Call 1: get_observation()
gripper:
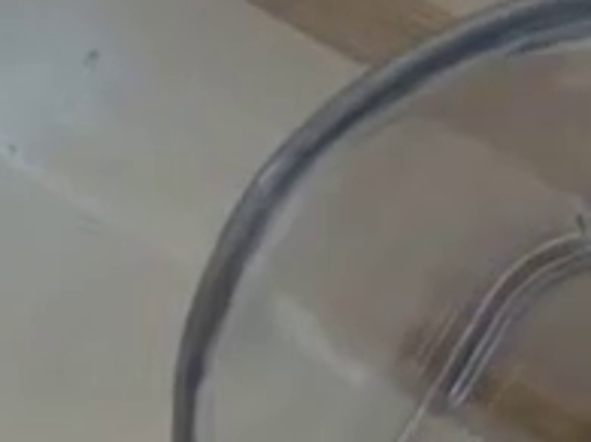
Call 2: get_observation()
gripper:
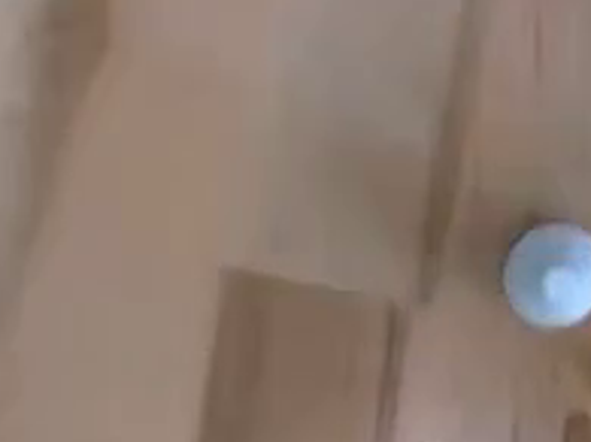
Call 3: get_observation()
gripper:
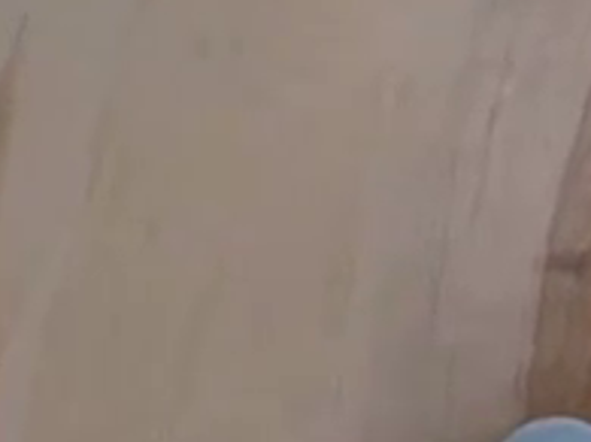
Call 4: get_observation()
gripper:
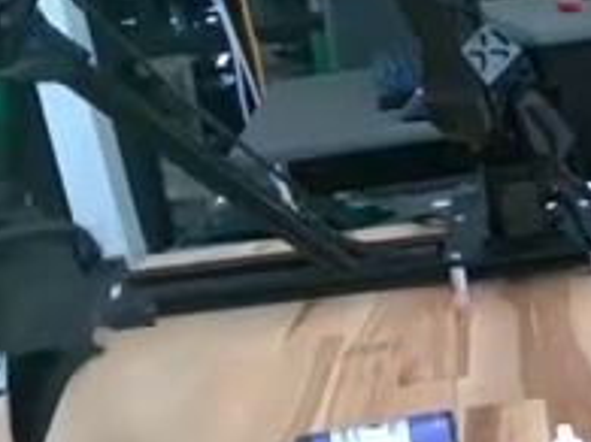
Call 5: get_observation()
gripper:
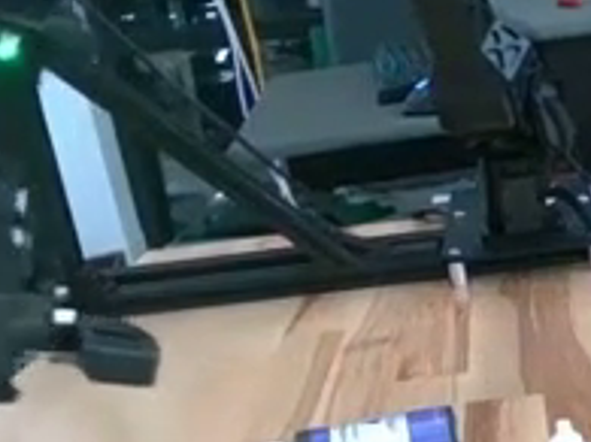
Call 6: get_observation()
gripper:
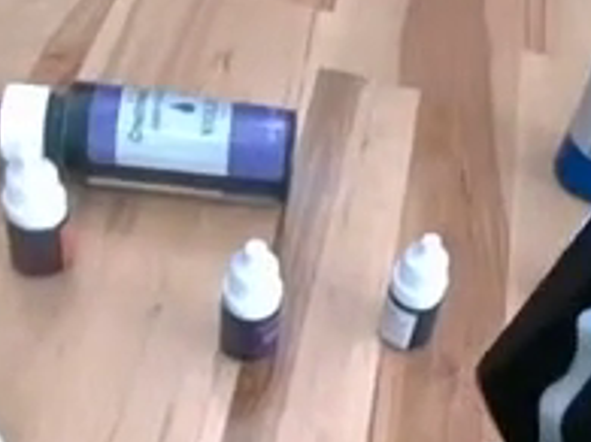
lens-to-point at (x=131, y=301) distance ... 348 millimeters.
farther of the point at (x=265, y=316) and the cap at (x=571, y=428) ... The point at (x=265, y=316).
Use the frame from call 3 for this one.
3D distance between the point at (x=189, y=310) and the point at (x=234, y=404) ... 16 millimeters.
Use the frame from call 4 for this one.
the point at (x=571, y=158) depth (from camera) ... 810 millimeters.
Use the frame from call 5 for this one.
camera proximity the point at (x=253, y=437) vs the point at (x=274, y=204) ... The point at (x=253, y=437).
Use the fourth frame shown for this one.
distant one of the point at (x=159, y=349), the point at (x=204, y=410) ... The point at (x=159, y=349).
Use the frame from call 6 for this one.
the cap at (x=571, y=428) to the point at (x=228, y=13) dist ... 392 millimeters.
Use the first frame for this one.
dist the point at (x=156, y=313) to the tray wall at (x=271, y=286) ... 21 millimeters.
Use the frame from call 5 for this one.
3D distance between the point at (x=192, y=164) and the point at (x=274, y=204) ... 65 millimeters.
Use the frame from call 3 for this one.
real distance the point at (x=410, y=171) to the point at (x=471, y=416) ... 39 millimeters.
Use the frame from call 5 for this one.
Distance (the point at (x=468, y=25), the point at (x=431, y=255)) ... 191 millimeters.
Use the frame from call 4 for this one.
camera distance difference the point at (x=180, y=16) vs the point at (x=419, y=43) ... 3003 millimeters.
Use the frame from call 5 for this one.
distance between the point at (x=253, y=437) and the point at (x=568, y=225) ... 330 millimeters.
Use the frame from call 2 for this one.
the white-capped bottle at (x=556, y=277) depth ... 162 millimeters.
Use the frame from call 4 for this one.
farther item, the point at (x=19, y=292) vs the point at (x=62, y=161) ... The point at (x=62, y=161).
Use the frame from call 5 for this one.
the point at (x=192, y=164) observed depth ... 773 millimeters.
